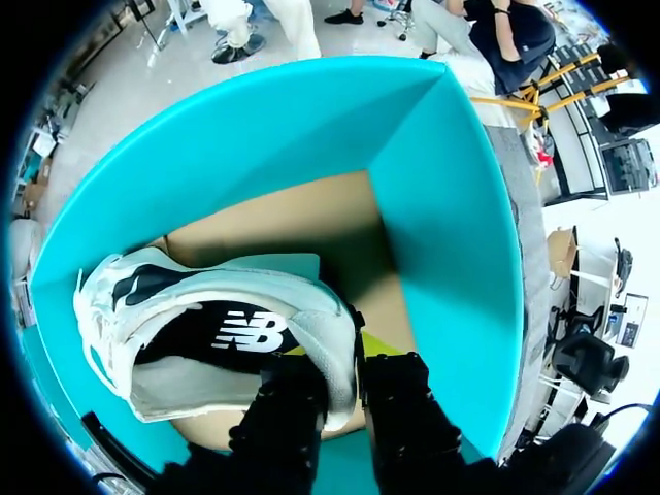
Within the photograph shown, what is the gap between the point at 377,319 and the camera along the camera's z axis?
0.202 meters

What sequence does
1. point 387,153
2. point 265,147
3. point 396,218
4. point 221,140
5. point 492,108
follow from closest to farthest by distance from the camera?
point 221,140, point 265,147, point 387,153, point 396,218, point 492,108

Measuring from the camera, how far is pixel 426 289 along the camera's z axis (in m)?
0.159

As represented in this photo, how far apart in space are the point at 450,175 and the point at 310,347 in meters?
0.103

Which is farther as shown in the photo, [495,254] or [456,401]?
[456,401]

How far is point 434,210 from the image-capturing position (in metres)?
0.119

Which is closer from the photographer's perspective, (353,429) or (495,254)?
(495,254)

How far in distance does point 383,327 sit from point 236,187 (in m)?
0.179

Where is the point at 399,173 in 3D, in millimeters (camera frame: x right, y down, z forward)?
(38, -56, 142)

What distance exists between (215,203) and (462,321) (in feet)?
0.659

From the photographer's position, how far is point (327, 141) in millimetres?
116

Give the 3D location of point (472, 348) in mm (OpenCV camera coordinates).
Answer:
(84, 63, 116)

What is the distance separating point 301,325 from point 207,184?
0.333 ft

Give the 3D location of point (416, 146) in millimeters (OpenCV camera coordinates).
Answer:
(41, -63, 112)

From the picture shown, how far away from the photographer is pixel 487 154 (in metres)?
0.069

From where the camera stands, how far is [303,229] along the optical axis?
0.185 metres

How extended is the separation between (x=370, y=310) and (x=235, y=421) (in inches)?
8.41

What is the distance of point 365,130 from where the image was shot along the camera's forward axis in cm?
11.4

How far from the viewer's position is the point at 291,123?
84mm

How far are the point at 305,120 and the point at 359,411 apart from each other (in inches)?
10.73

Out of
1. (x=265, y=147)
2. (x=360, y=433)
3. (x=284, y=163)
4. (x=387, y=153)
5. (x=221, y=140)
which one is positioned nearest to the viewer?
(x=221, y=140)

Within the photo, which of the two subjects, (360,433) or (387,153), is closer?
(387,153)

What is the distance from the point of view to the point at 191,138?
6.1 centimetres
